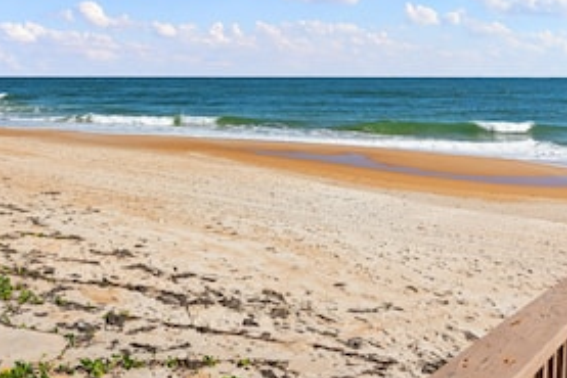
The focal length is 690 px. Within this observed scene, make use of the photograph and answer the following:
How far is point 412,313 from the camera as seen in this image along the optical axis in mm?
8308

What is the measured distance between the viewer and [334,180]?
19.7 metres

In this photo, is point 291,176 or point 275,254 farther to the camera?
point 291,176

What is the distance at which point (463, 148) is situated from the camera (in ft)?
100

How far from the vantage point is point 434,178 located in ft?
69.3

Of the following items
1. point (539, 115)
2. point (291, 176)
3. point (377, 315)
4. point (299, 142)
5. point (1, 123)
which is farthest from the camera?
point (539, 115)

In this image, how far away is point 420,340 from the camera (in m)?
7.55

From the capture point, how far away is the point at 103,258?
368 inches

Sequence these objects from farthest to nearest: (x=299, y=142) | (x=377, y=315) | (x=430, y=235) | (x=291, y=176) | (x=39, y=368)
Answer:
(x=299, y=142)
(x=291, y=176)
(x=430, y=235)
(x=377, y=315)
(x=39, y=368)

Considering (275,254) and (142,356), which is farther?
(275,254)

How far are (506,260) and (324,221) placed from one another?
327 centimetres

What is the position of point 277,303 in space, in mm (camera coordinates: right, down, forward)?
(-103, 1291, 8171)

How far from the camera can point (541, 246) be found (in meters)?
12.4

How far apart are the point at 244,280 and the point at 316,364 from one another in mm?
2470

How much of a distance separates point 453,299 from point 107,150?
17555 millimetres

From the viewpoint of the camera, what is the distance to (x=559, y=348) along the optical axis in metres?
2.63

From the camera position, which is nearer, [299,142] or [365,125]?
[299,142]

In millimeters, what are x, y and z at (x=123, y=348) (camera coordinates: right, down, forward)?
(-1510, 1484, 6526)

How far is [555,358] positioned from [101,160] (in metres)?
19.4

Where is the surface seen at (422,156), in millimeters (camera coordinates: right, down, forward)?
(5091, -1304, 26699)

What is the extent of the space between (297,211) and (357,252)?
324 centimetres

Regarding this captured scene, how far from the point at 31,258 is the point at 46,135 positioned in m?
22.5

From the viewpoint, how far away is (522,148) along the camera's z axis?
102ft
